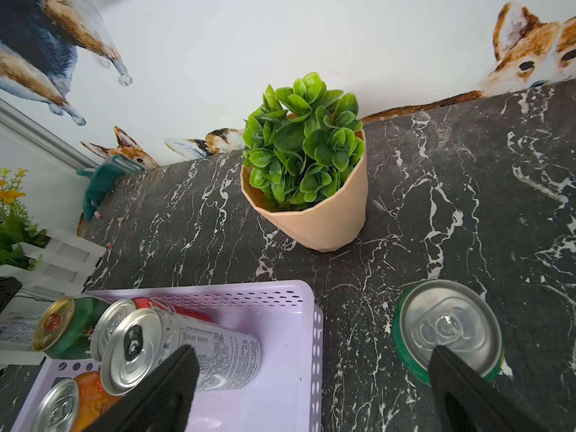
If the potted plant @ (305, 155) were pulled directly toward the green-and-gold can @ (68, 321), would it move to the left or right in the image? left
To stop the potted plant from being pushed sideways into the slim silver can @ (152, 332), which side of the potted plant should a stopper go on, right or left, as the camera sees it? left
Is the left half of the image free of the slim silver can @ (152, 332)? no
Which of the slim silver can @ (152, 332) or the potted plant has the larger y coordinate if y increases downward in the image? the slim silver can
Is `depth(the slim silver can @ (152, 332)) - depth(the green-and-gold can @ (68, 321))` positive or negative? negative
